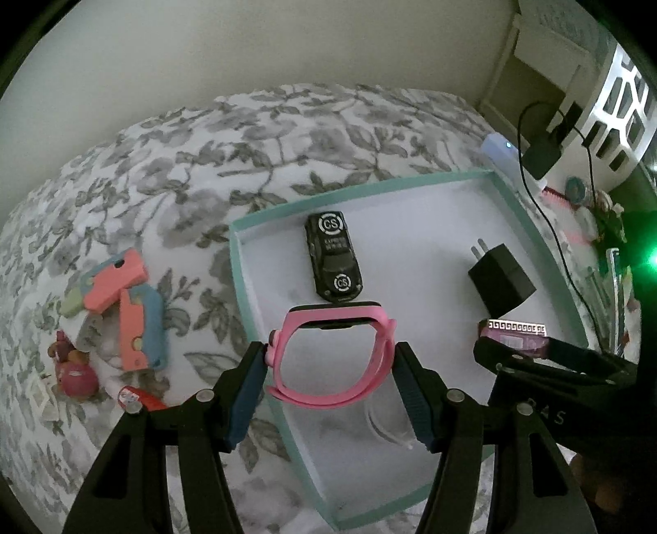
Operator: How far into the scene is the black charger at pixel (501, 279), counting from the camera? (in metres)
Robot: ~0.165 metres
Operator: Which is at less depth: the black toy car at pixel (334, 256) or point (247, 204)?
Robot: the black toy car at pixel (334, 256)
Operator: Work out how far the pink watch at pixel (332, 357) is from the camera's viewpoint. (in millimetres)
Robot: ~170 millimetres
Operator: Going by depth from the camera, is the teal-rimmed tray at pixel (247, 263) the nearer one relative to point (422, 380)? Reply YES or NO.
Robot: NO
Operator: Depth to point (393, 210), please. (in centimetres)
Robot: ~22.2 centimetres
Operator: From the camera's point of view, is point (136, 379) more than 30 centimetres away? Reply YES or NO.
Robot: NO
